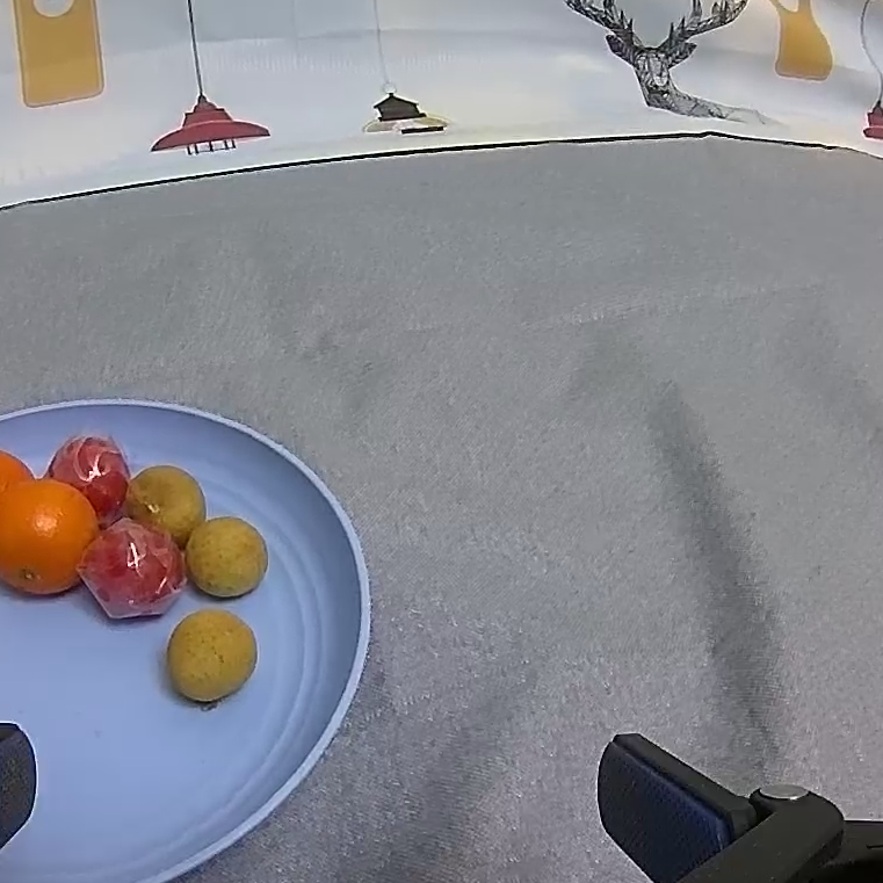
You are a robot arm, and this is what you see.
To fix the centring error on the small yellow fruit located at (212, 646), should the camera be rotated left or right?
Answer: left
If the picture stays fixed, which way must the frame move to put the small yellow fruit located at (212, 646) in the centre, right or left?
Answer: left
